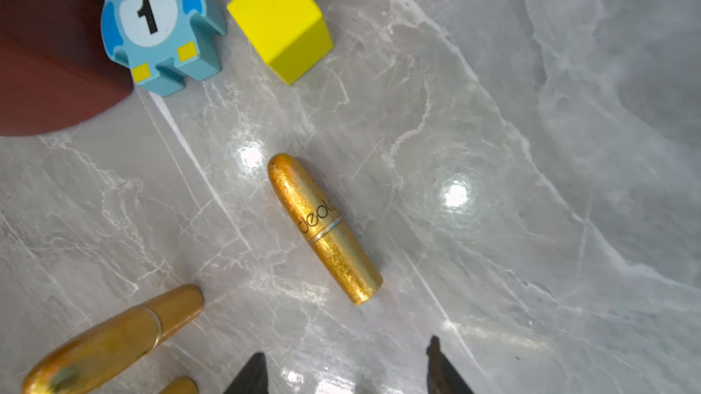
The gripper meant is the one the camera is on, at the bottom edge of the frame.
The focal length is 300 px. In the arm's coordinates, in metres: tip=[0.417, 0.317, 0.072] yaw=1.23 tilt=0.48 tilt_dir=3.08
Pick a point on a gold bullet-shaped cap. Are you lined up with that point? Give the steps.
Gold bullet-shaped cap: pixel (317, 218)
Going straight down, the gripper lands at: (366, 304)
Gap right in the picture ≈ -0.020 m
Gap up in the picture ≈ 0.042 m
Picture right, in the arm's axes = (cos(yaw), sin(yaw)) = (cos(1.23), sin(1.23)) = (0.334, 0.942)
Picture up, in the arm's axes = (-sin(yaw), cos(yaw)) = (-0.942, 0.334)
Move = gap right × picture right + gap up × picture up = -0.020 × (0.334, 0.942) + 0.042 × (-0.942, 0.334) = (-0.046, -0.005) m
New position = tip + move = (0.417, 0.317) + (-0.046, -0.005) = (0.371, 0.312) m
Length of the move = √((-0.046)² + (-0.005)²) = 0.046 m
Lined up (within 0.02 m)? 0.046 ≥ 0.02, so no
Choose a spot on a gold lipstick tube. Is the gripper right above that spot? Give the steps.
Gold lipstick tube: pixel (111, 345)
Going straight down, the gripper lands at: (366, 304)
Gap right in the picture ≈ -0.088 m
Gap up in the picture ≈ 0.000 m
Picture right, in the arm's axes = (cos(yaw), sin(yaw)) = (cos(1.23), sin(1.23)) = (0.334, 0.942)
Picture up, in the arm's axes = (-sin(yaw), cos(yaw)) = (-0.942, 0.334)
Move = gap right × picture right + gap up × picture up = -0.088 × (0.334, 0.942) + 0.000 × (-0.942, 0.334) = (-0.029, -0.083) m
New position = tip + move = (0.417, 0.317) + (-0.029, -0.083) = (0.388, 0.234) m
Length of the move = √((-0.029)² + (-0.083)²) = 0.088 m
Lined up (within 0.02 m)? 0.088 ≥ 0.02, so no
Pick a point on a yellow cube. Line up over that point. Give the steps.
Yellow cube: pixel (275, 11)
Going straight down, the gripper lands at: (366, 304)
Gap right in the picture ≈ -0.036 m
Gap up in the picture ≈ 0.121 m
Picture right, in the arm's axes = (cos(yaw), sin(yaw)) = (cos(1.23), sin(1.23)) = (0.334, 0.942)
Picture up, in the arm's axes = (-sin(yaw), cos(yaw)) = (-0.942, 0.334)
Move = gap right × picture right + gap up × picture up = -0.036 × (0.334, 0.942) + 0.121 × (-0.942, 0.334) = (-0.126, 0.007) m
New position = tip + move = (0.417, 0.317) + (-0.126, 0.007) = (0.291, 0.324) m
Length of the move = √((-0.126)² + 0.007²) = 0.126 m
Lined up already (within 0.02 m)? 0.126 ≥ 0.02, so no
